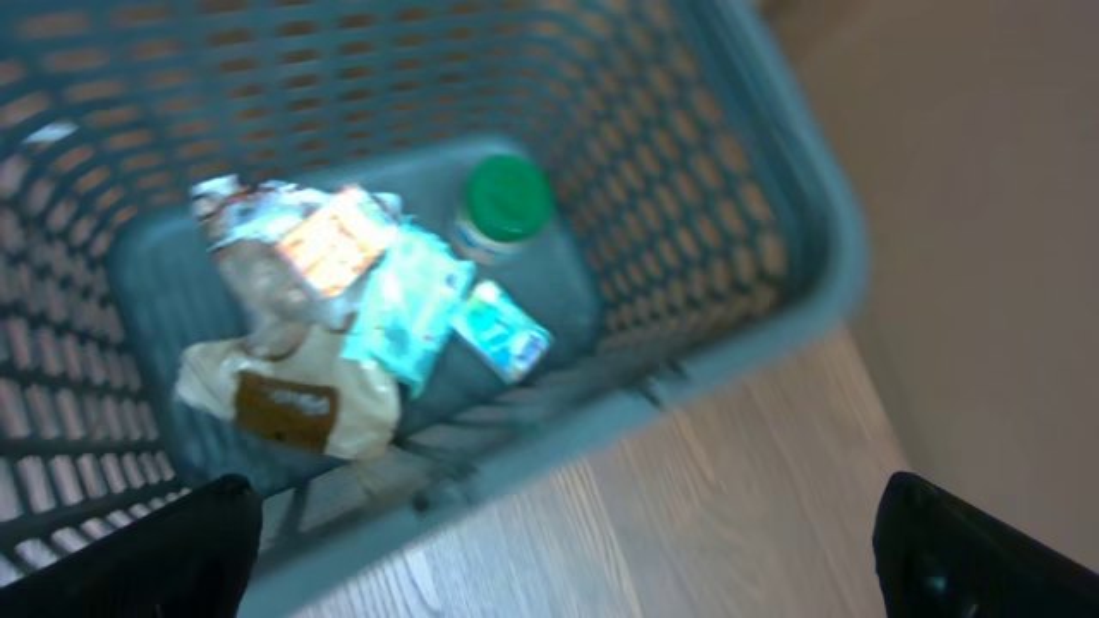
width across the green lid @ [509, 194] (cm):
6.5
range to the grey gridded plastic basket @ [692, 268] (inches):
15.8
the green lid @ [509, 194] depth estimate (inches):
17.0
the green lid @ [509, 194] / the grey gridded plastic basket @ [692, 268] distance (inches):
5.9
